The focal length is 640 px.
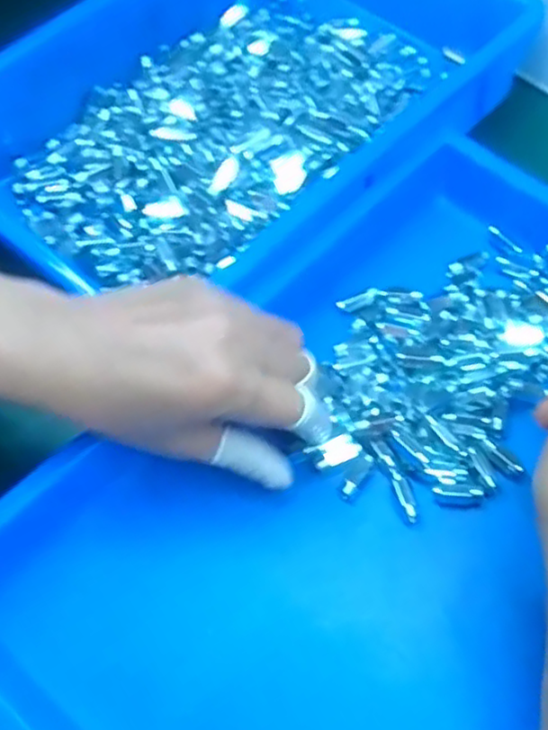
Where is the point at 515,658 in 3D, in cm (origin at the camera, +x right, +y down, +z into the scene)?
(11.9, 14.4, 28.2)

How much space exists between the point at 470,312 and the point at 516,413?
0.07 m

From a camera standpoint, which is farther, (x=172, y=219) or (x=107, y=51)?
(x=107, y=51)

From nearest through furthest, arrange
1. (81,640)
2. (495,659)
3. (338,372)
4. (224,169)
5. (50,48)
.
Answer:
(495,659) → (81,640) → (338,372) → (224,169) → (50,48)

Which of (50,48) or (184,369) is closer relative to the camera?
(184,369)

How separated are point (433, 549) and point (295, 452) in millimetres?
97

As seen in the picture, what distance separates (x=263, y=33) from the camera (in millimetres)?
563

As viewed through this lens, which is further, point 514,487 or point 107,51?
point 107,51

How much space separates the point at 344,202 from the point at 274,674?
0.28 m

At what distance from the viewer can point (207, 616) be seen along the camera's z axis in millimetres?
336

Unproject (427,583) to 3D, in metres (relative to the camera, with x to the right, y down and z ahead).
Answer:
(0.083, 0.118, 0.324)

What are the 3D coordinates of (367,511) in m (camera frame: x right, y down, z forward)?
(0.053, 0.083, 0.352)

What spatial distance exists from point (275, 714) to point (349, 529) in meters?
0.11

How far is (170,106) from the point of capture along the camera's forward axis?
50.5cm

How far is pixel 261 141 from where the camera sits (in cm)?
46.5

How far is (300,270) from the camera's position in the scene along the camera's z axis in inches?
16.11

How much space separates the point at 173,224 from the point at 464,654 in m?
0.32

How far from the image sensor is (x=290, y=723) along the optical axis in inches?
11.85

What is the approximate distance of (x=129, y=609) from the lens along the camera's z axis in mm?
338

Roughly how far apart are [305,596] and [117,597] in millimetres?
98

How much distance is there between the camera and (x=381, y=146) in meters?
0.42

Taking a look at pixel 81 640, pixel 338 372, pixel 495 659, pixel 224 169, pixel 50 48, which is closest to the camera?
pixel 495 659

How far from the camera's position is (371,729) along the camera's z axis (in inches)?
11.25
